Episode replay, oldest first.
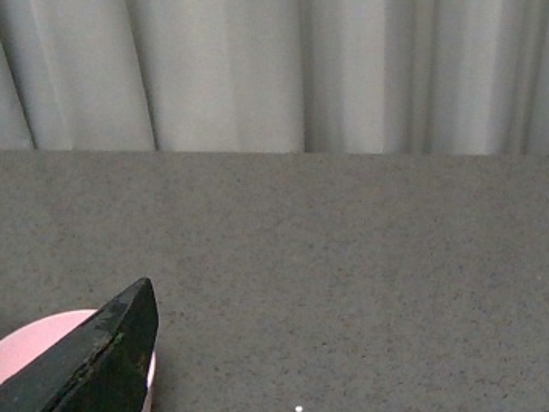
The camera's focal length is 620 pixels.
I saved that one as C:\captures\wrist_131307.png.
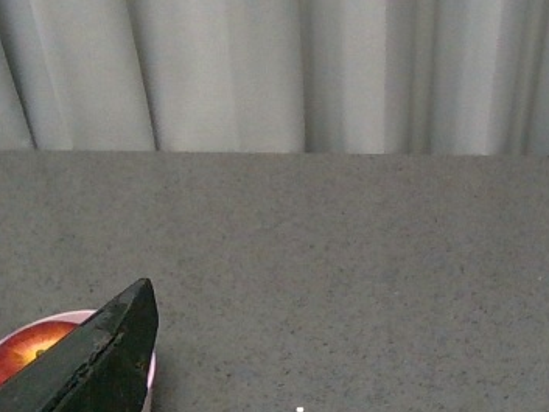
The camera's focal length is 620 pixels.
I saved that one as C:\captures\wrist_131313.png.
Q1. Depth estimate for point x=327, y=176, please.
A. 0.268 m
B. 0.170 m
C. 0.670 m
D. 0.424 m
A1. C

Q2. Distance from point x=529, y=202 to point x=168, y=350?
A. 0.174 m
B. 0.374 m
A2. B

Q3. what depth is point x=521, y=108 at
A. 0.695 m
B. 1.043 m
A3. A

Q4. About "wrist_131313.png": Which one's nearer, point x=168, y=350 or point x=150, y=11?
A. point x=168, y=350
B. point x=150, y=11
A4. A

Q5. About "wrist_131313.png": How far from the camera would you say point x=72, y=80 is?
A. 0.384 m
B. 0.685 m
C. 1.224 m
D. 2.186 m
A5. B

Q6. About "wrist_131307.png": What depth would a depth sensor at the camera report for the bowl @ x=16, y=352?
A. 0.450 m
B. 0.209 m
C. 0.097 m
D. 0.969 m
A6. A

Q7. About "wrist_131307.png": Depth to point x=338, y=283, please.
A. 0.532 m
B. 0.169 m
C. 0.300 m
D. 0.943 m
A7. A

